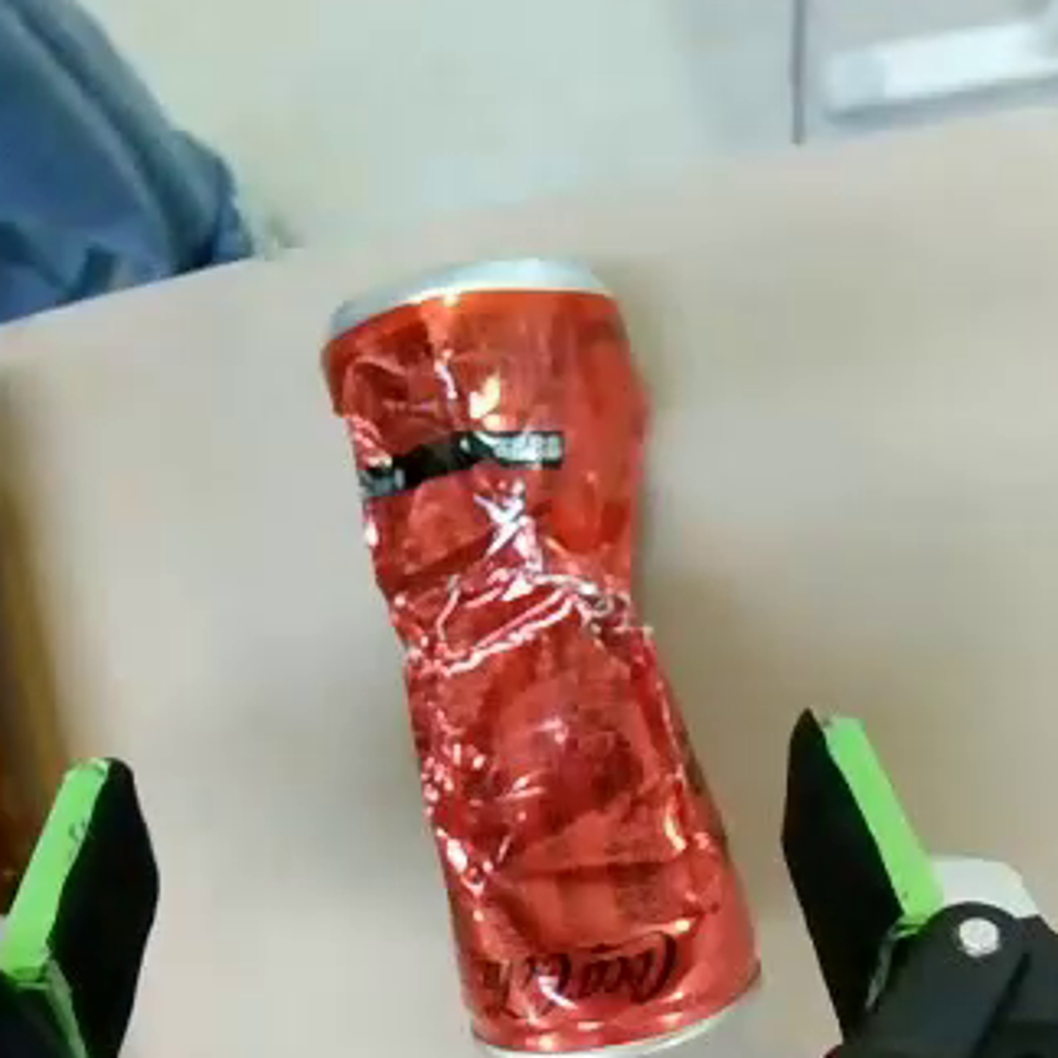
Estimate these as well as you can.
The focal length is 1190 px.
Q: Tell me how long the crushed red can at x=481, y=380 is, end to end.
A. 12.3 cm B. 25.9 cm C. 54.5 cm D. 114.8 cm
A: A. 12.3 cm
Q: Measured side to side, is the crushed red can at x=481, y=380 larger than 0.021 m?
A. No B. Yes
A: B. Yes
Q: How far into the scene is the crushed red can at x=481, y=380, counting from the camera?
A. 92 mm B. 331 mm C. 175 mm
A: C. 175 mm
